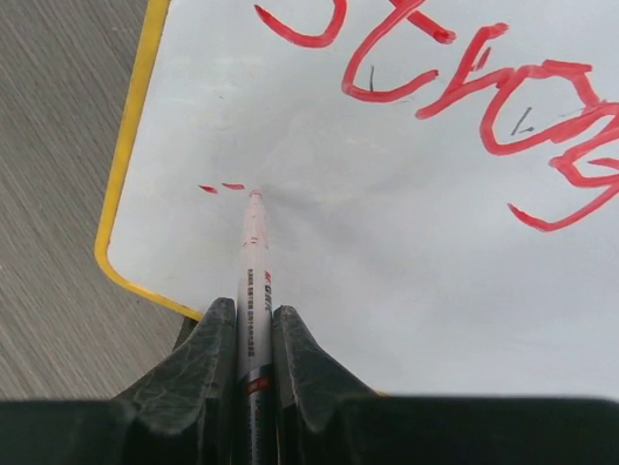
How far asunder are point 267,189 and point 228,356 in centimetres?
9.3

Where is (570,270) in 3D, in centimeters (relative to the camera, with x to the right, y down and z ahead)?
(9.1, 1.4, 18.6)

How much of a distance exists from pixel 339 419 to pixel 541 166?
14.3 centimetres

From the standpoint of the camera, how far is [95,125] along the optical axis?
266mm

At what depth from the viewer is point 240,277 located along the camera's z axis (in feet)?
0.484

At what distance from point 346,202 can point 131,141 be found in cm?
8.3

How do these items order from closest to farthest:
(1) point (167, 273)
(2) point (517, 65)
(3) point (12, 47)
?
(2) point (517, 65) → (1) point (167, 273) → (3) point (12, 47)

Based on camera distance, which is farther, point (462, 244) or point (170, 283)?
point (170, 283)

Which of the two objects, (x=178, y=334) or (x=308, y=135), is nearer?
(x=308, y=135)

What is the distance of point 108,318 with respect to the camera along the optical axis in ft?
0.880

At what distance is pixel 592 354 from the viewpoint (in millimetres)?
212

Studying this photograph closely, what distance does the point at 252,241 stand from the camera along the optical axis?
0.157 m

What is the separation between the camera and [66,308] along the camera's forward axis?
10.41 inches

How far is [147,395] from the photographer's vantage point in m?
0.079

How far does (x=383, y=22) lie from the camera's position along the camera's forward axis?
142 mm

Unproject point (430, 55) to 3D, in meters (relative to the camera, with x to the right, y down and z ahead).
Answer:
(0.033, -0.049, 0.146)

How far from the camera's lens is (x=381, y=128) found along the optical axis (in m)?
0.163

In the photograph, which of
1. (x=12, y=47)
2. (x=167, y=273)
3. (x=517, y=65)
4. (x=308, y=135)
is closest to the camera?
(x=517, y=65)

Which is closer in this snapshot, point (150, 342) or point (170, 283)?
point (170, 283)

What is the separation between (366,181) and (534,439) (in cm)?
14.8

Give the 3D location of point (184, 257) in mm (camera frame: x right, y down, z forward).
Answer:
(-57, 12, 226)

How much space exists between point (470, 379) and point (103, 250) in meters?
0.184

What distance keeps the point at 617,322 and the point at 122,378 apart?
0.235m
